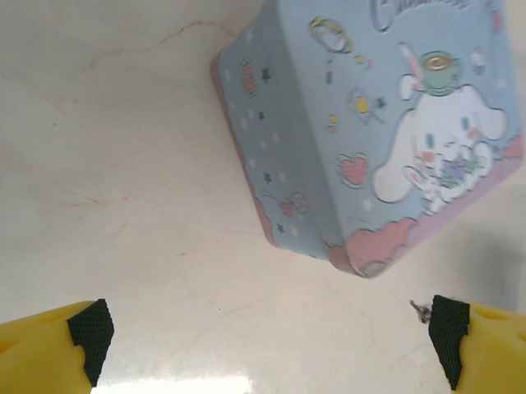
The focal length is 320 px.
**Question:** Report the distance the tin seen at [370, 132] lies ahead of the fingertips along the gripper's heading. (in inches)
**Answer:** 2.8 in

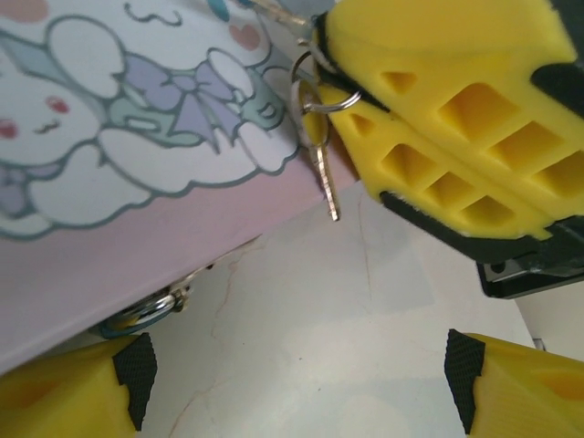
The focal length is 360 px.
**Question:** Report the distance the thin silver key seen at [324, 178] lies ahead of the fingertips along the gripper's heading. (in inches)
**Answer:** 0.2 in

